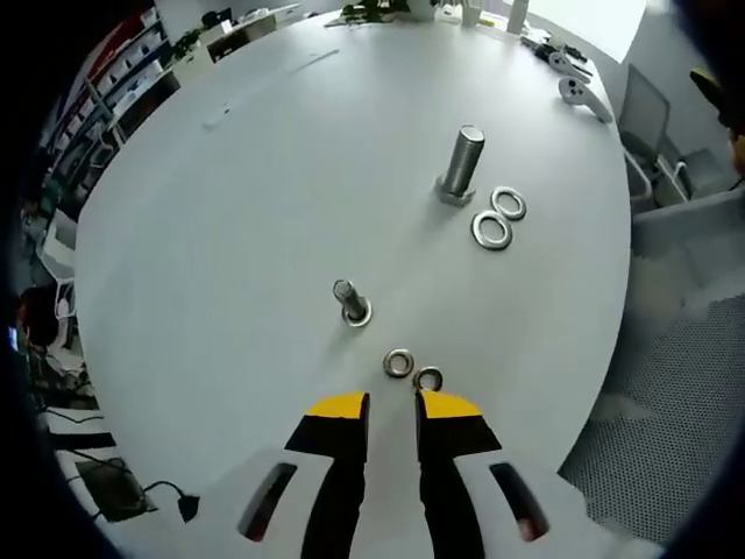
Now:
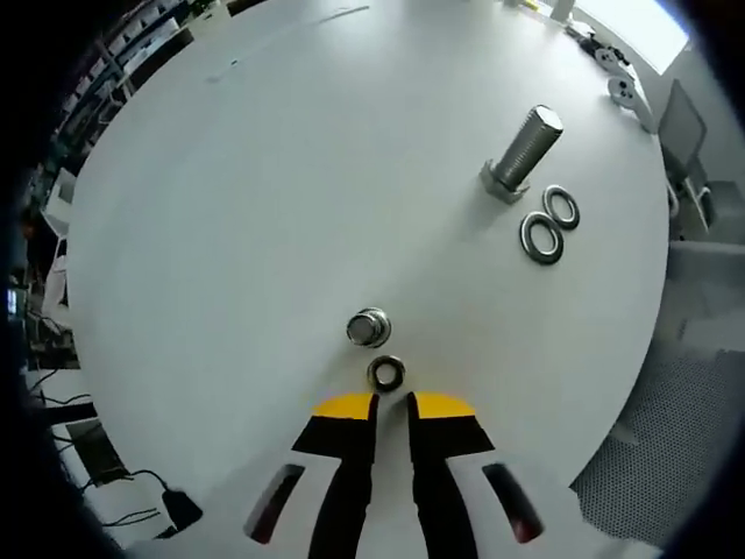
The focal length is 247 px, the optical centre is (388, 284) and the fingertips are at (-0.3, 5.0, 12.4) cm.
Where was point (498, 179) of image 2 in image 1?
[446, 190]
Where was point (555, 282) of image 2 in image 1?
[509, 265]
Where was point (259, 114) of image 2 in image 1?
[252, 153]
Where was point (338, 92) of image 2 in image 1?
[318, 131]
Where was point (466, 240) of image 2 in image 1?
[427, 240]
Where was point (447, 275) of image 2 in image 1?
[415, 268]
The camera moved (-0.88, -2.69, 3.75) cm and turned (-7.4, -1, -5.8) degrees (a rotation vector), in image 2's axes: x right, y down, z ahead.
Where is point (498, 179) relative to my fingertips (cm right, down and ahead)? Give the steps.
In image 1: (446, 190)
Lens distortion: too large to triangulate
Depth ≈ 13.0 cm
Right of the camera ≈ 6.7 cm
Down from the camera ≈ -6.4 cm
Offset = (right, down, depth) − fingertips = (6.7, -6.4, 13.0) − (-0.3, 5.0, 12.4) = (7.0, -11.4, 0.6) cm
If I closed now, would that point be between the fingertips? no
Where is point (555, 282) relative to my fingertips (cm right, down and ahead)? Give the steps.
In image 1: (509, 265)
Lens distortion: significant, but it mostly cancels in the depth
Without the rotation = (509, 265) rotated by (7.4, 1, 5.8) degrees = (519, 245)
Disparity in y = 245 − 282 = -37 px
Pixels from centre = 245 − 284 = -39 px
Depth = (focal length × move down − pixels from centre × move ahead) / disparity = (247 × (-2.69) − (-39) × 3.75) / (-37) = (-664.43 − (-146.25)) / (-37) = -518.18 / (-37) = 14.0 cm
Right of the camera ≈ 11.4 cm
Down from the camera ≈ -0.1 cm
Offset = (right, down, depth) − fingertips = (11.4, -0.1, 14.0) − (-0.3, 5.0, 12.4) = (11.7, -5.1, 1.6) cm
If I closed now, would that point be between the fingertips? no
